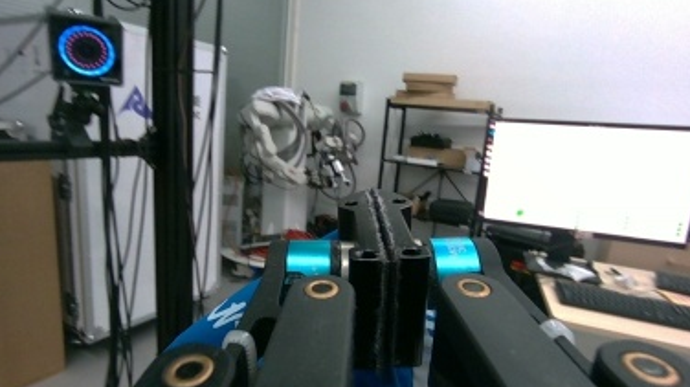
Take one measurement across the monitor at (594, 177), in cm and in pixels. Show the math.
Real span ≈ 34.5 cm
Endpoints: (592, 231), (597, 123)
Span in pixels = √((597 - 592)² + (231 - 123)²) = 108 px
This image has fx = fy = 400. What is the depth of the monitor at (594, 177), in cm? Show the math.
Distance from the camera = focal length × real span / span in pixels = 400 × 34.5 / 108 = 127.8 cm
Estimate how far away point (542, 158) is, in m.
1.304
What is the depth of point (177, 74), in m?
1.020
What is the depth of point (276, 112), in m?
2.652
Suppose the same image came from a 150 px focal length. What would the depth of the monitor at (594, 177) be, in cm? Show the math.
Distance from the camera = focal length × real span / span in pixels = 150 × 34.5 / 108 = 47.9 cm
